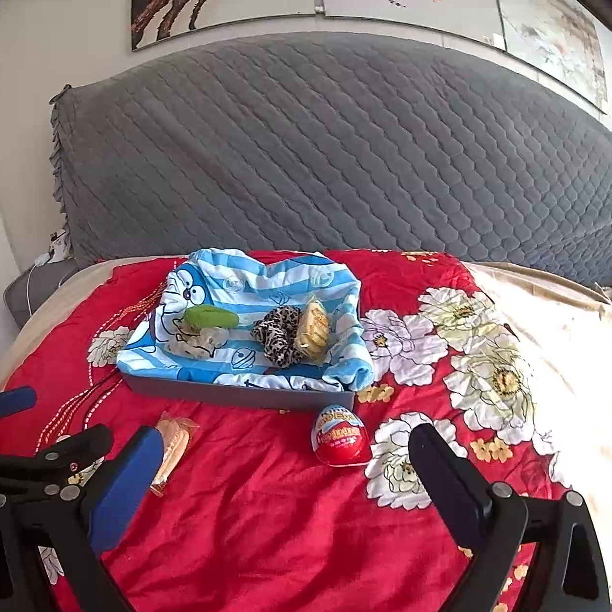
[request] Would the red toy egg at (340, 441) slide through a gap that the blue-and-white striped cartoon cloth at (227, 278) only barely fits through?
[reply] Yes.
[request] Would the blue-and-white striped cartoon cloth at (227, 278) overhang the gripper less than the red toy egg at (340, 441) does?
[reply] No.
